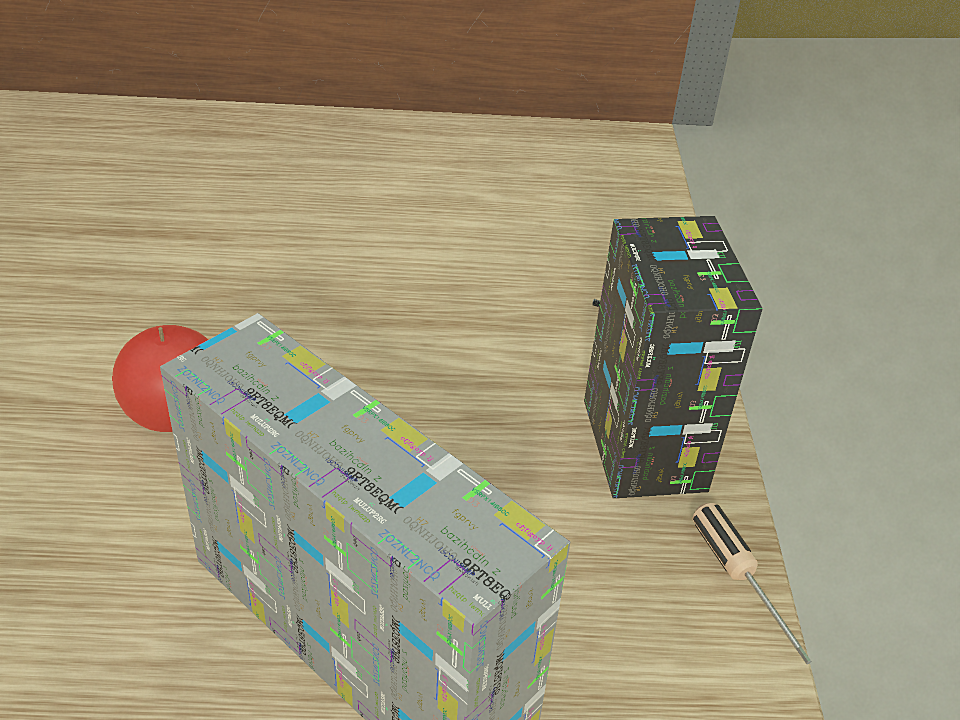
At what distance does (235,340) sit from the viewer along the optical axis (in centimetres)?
56.0

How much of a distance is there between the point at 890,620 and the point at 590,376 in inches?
43.72

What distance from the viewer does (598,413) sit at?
0.730 m

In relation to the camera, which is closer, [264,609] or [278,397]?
[278,397]

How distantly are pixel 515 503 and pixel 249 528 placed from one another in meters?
0.158

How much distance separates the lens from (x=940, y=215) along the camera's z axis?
8.166ft

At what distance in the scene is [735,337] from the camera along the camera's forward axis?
24.43 inches

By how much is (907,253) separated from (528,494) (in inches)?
75.72

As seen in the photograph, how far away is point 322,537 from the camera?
1.647 ft

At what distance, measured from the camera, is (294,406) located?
1.725 ft

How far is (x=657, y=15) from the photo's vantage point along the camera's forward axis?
3.474 ft

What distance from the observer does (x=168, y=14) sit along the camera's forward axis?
106.1 centimetres

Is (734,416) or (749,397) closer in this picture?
(734,416)

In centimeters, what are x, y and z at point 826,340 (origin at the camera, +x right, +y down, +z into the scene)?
(68.6, -3.9, 212.6)

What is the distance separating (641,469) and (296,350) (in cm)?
24.9

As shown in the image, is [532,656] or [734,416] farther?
[734,416]

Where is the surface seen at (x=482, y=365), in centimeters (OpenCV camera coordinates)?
(0.2, 0.4, 79.5)

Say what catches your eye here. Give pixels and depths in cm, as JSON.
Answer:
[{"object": "screwdriver", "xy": [736, 557], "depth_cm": 65.1}]
